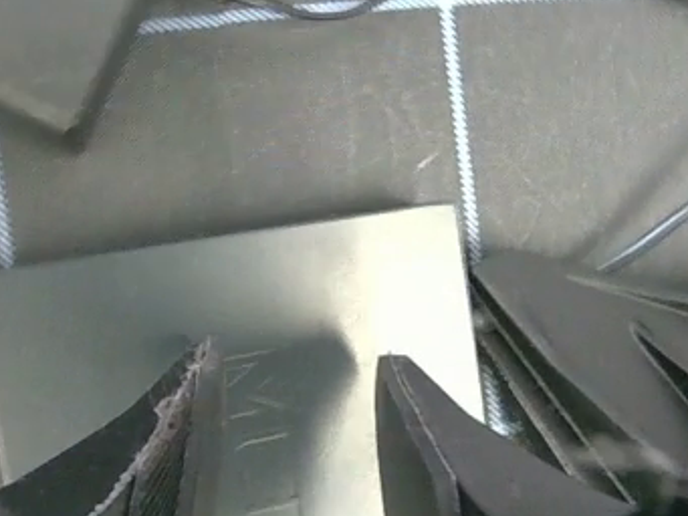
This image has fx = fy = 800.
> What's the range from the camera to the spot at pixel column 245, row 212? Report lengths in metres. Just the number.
0.182
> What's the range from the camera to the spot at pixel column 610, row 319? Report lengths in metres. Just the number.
0.176
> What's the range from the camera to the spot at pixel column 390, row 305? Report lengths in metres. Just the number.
0.171
